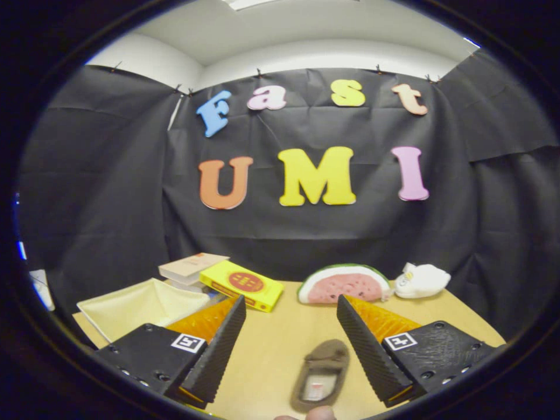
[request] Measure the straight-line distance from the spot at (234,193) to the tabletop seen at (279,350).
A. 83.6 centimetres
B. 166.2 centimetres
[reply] A.
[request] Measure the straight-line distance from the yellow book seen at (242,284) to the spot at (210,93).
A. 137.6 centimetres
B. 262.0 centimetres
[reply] A.
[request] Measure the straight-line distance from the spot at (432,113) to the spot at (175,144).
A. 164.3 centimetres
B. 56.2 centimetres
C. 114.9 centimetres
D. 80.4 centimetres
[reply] A.
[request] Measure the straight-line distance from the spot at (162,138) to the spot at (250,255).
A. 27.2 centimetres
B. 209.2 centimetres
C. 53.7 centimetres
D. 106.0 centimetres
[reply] D.
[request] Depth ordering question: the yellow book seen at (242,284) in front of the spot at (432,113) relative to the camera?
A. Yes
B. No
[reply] A.
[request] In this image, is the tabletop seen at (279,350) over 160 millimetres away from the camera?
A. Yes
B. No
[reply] A.
